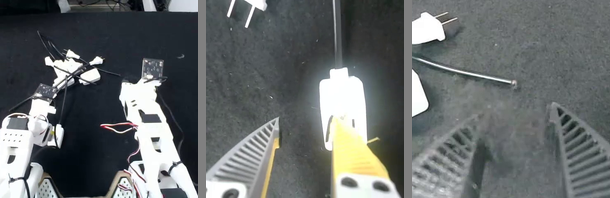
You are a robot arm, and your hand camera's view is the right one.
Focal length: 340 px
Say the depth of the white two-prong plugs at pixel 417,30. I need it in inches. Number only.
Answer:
9.0
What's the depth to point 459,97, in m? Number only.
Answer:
0.218
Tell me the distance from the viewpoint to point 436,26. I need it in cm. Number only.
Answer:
22.8
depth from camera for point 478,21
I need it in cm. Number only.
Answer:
24.0
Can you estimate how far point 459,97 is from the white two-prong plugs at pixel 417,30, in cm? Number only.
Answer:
5.5
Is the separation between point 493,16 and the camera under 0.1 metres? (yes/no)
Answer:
no
